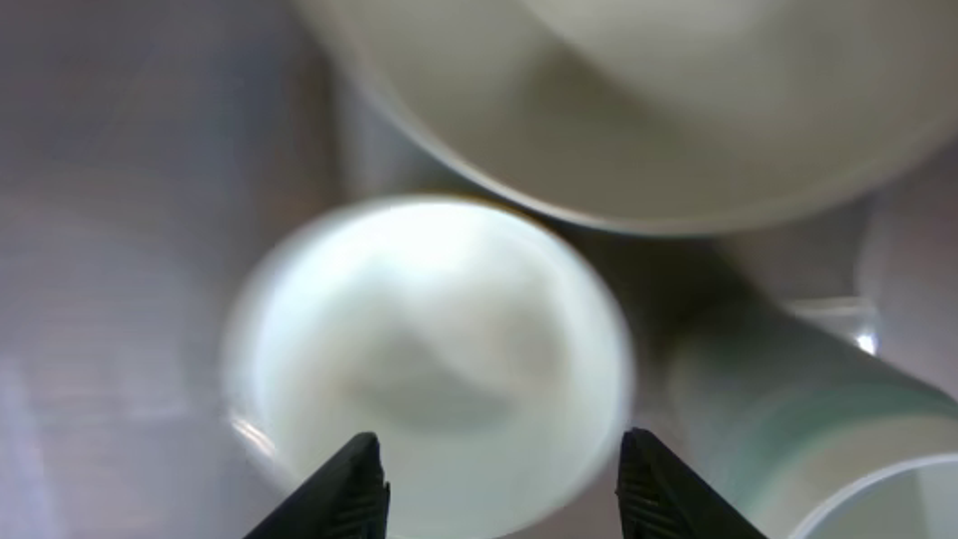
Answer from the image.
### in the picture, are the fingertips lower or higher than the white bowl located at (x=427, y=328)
lower

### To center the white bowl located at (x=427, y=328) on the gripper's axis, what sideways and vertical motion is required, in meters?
left 0.031, then down 0.056

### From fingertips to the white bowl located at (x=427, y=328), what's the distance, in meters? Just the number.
0.140

